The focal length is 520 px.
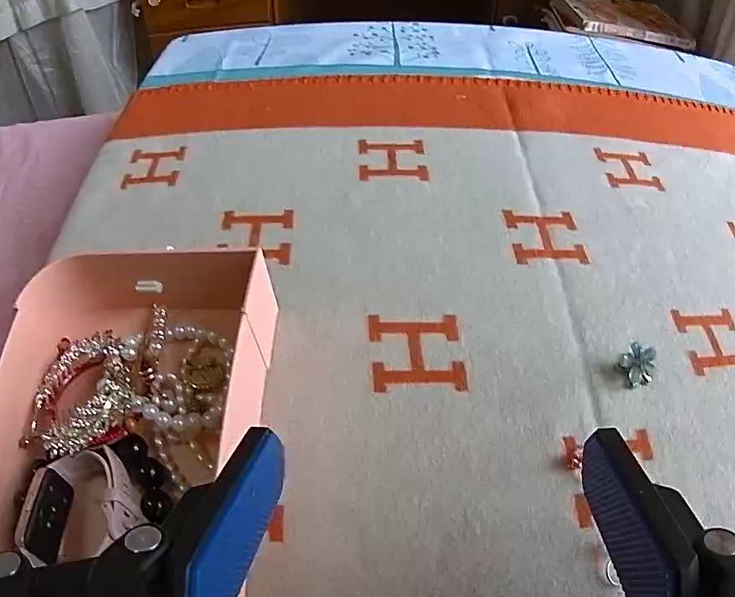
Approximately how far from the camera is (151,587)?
0.07m

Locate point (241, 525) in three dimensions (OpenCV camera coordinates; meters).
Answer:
(-0.025, 0.043, 0.092)

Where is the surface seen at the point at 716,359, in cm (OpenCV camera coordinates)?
(19.6, 3.5, 24.5)

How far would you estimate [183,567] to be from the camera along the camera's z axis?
7.1 centimetres

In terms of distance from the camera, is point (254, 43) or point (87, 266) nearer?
point (87, 266)

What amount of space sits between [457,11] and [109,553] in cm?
131.6

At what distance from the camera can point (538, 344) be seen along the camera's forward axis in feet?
0.84

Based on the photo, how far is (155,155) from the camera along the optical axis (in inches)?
14.20

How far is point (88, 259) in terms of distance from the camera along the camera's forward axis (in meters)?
0.24

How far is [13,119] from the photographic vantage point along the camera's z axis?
1.14 metres

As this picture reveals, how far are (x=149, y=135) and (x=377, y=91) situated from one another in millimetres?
187

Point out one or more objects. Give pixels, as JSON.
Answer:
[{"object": "ring", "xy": [610, 568]}]

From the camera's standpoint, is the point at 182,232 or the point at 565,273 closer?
the point at 565,273

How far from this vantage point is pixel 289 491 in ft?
0.71

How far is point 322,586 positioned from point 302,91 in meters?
0.36

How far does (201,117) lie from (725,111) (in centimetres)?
48.6

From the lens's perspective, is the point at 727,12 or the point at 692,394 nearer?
the point at 692,394

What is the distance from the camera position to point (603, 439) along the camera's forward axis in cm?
10.2
